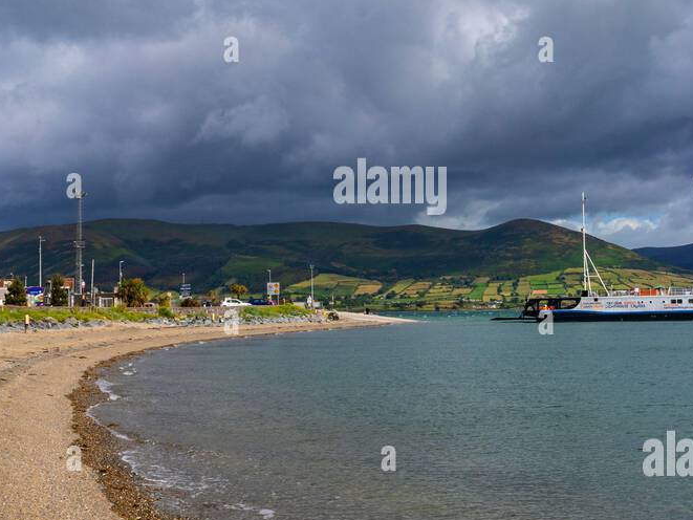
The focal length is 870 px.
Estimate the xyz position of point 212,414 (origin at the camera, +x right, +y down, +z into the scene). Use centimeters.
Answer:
(-685, 797, 4564)

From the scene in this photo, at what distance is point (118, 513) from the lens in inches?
851

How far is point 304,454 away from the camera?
3289 cm

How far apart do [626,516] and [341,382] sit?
4505 centimetres

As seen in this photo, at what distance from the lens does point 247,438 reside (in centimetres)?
3697

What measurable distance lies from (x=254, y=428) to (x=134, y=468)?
11783mm

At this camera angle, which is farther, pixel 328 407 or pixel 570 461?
pixel 328 407

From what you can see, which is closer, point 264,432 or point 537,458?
point 537,458

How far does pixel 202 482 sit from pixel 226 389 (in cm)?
3339

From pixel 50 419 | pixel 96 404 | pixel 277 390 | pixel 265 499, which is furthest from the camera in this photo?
pixel 277 390

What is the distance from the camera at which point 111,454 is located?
31099mm

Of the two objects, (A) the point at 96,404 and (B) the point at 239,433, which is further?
(A) the point at 96,404

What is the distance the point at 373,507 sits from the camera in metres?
23.8

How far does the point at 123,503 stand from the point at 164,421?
1940 centimetres

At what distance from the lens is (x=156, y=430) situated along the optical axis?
39.0 metres

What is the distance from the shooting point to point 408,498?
25.0 meters

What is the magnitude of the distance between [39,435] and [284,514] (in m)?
13.9

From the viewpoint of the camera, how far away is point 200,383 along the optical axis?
6508 centimetres

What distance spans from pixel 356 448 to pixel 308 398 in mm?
20173

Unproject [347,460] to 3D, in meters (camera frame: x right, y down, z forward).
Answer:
(0.07, 7.16, 31.40)

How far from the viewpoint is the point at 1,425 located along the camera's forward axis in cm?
3394

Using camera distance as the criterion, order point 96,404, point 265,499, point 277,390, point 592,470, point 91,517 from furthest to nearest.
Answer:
point 277,390
point 96,404
point 592,470
point 265,499
point 91,517

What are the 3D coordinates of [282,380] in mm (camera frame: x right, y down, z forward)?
(-4903, 9362, 68677)
